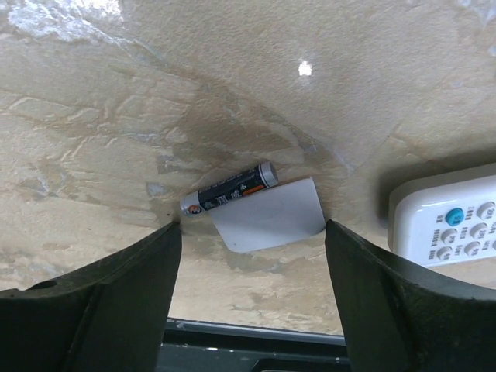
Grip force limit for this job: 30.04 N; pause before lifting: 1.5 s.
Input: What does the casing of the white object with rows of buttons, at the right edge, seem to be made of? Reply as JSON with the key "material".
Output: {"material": "plastic"}
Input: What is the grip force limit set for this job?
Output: 30.04 N
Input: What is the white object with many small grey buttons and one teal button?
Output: It looks like a remote control.
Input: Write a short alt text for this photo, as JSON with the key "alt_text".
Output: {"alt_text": "Two dark gripper fingers around small items on a glossy beige surface, seen from above"}
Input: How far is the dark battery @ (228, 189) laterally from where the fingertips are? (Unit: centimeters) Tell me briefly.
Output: Roughly 0.9cm left for the dark battery @ (228, 189).
